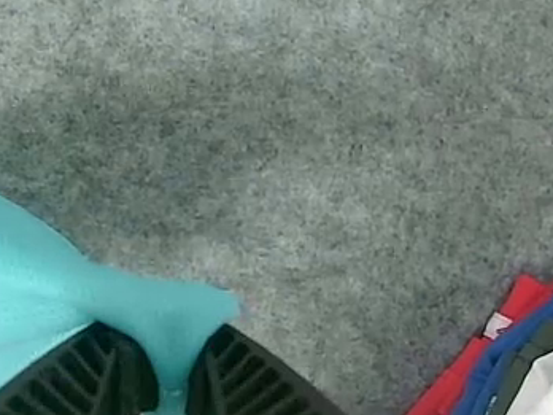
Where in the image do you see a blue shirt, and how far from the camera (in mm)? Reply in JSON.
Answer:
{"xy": [475, 399], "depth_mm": 265}

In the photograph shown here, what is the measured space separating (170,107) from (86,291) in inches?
5.88

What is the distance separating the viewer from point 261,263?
0.28 meters

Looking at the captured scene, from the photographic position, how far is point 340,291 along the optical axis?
0.28 m

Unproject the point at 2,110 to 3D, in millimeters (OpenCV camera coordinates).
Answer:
(-100, -35, 255)

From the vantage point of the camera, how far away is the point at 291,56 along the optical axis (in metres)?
0.27

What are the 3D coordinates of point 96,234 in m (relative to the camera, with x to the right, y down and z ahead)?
(-0.067, 0.010, 0.263)

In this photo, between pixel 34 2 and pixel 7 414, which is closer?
pixel 7 414

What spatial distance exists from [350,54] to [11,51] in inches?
4.99

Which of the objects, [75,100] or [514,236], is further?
[514,236]

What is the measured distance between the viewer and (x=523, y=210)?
0.29 metres

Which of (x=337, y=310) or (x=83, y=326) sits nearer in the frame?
(x=83, y=326)

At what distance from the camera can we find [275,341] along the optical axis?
277 millimetres

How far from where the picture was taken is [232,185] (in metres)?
0.27

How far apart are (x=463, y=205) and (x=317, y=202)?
0.06 meters

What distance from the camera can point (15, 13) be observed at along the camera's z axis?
0.837 ft

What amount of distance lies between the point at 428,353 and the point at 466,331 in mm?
18

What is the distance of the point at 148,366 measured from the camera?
124 millimetres
